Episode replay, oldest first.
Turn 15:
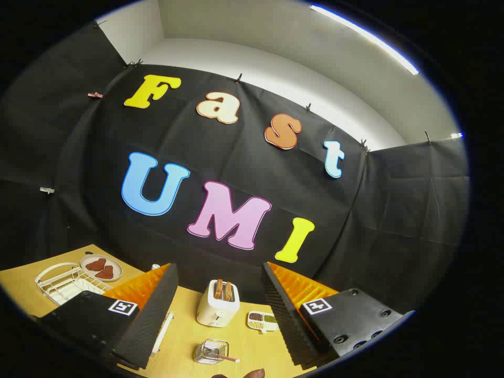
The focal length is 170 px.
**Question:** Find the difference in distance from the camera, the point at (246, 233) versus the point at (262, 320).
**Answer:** About 28.6 centimeters

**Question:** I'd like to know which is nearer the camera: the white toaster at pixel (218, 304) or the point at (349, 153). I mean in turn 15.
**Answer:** The white toaster at pixel (218, 304)

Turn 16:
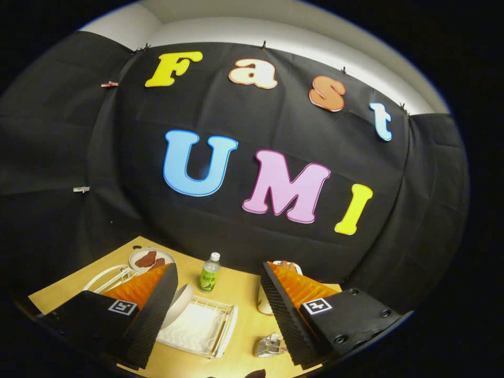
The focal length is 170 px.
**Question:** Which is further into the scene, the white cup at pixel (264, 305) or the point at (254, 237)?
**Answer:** The point at (254, 237)

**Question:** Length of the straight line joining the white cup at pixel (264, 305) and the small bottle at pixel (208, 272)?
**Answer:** About 23.7 centimeters

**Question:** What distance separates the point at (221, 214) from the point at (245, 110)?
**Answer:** About 55.5 centimeters

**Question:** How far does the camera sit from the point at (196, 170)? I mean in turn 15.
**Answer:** About 80.1 centimeters

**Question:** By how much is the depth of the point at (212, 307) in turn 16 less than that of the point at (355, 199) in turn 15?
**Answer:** 64.3 centimeters

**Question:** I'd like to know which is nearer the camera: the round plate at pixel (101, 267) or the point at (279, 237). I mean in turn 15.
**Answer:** The round plate at pixel (101, 267)

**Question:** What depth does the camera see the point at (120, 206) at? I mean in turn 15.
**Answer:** About 67.4 centimeters

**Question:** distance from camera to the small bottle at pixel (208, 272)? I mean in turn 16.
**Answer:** About 48.1 centimeters

